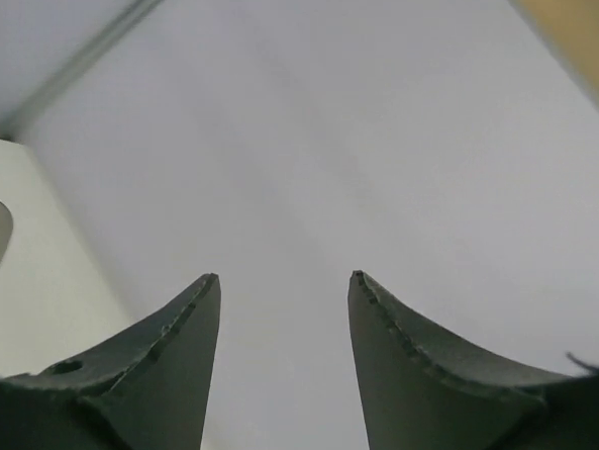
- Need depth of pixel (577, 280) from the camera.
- 71.6 cm
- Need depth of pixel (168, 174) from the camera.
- 86.8 cm
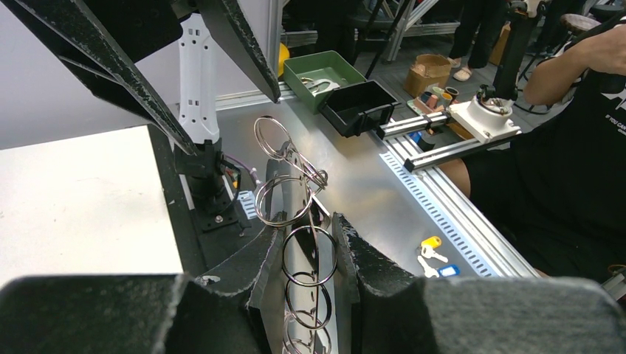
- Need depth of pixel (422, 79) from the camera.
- 247.0 cm
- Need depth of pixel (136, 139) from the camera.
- 71.9 cm
